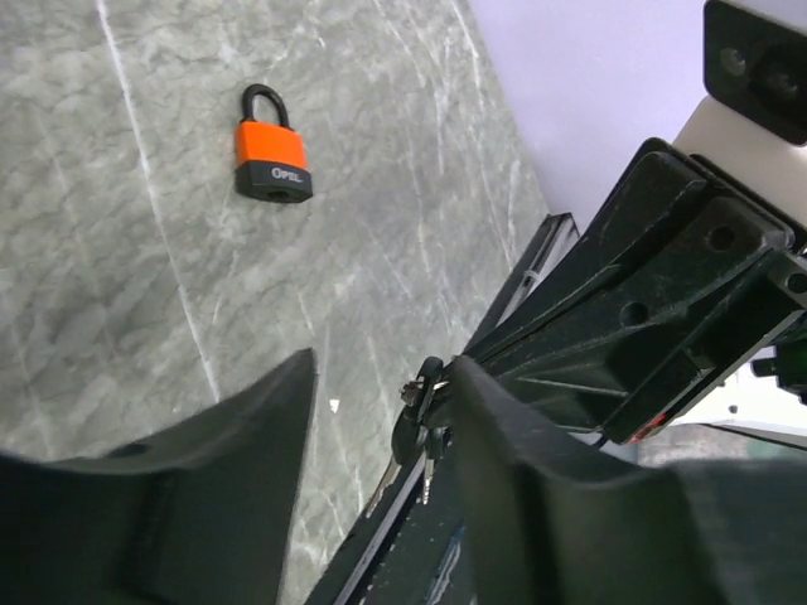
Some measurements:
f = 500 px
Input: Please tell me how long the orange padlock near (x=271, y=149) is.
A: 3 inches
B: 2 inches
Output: A
